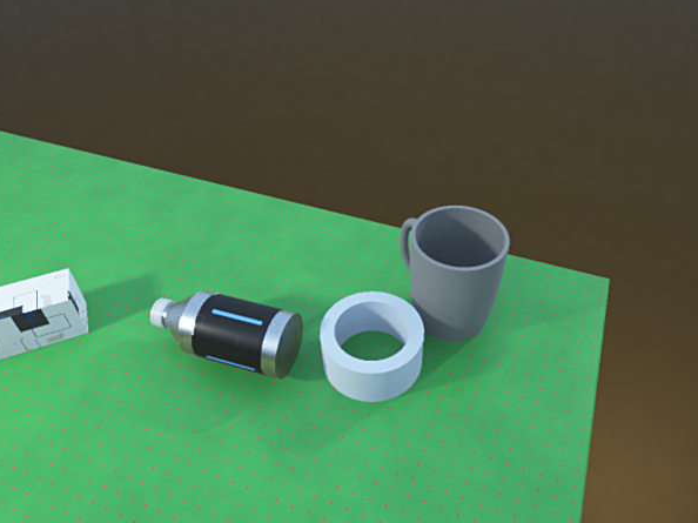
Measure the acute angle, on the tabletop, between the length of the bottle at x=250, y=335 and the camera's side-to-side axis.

20°

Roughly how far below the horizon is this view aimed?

44°

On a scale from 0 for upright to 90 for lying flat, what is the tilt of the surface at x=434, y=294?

2°

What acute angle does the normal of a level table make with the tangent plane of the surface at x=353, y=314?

0°

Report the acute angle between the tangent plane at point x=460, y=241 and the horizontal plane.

88°

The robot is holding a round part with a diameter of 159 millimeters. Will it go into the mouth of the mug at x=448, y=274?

nope

